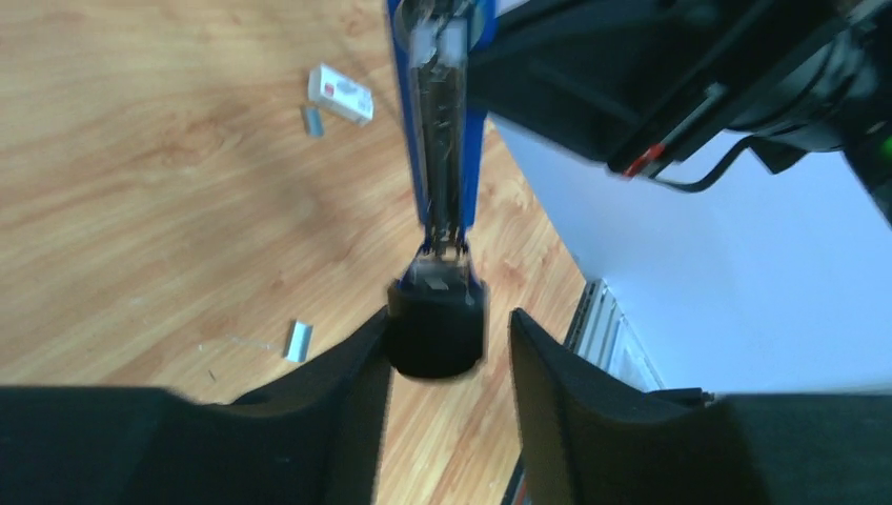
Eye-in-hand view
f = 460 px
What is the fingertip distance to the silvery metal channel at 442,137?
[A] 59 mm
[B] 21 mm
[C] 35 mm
[A]
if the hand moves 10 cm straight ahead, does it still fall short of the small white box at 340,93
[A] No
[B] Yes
[B]
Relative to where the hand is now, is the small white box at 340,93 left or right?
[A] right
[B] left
[B]
